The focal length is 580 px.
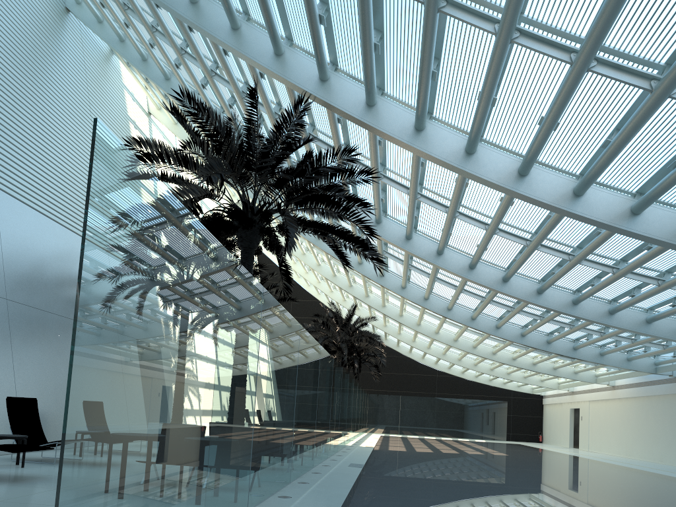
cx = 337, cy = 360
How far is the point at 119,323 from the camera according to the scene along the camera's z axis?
3349 mm

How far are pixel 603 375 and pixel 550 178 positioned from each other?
18.7 metres

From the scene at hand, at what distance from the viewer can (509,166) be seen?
9627mm

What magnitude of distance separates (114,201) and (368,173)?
7.72m

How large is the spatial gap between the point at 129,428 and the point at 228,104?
1359 cm

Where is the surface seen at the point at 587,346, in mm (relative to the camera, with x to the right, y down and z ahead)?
(9138, -501, 21049)

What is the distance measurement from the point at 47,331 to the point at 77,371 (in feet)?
39.5

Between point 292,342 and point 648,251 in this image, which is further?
point 648,251

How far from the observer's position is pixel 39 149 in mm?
14611

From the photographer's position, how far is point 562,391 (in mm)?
34743

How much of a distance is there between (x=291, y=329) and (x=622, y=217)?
5.68 m

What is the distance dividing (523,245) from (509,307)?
6.12 m

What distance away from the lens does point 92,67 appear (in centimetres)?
1875

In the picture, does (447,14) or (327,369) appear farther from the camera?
(327,369)

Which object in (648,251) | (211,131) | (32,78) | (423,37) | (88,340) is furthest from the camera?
(32,78)

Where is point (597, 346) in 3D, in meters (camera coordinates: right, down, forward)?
(9.51, -0.53, 21.12)

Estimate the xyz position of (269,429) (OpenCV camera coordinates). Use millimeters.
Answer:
(-908, 915, 7650)

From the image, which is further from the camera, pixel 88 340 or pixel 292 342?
pixel 292 342

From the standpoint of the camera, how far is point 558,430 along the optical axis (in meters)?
35.4

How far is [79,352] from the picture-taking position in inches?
116

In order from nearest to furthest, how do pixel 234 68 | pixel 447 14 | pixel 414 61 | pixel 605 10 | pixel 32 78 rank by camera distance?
pixel 605 10, pixel 447 14, pixel 414 61, pixel 234 68, pixel 32 78

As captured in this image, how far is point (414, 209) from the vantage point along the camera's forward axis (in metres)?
13.6

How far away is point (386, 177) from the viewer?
42.8 feet
